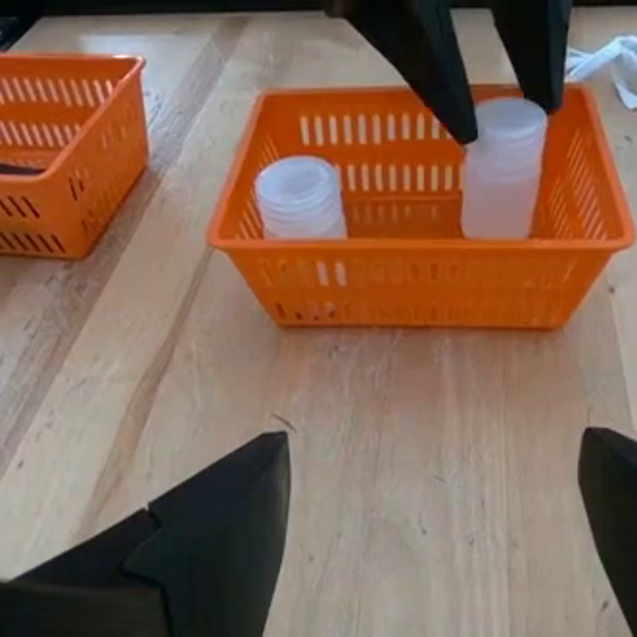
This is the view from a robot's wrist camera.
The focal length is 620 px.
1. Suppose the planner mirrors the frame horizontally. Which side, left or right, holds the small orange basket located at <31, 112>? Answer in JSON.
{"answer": "right"}
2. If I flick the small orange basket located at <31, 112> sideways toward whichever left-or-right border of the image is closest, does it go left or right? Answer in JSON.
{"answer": "left"}
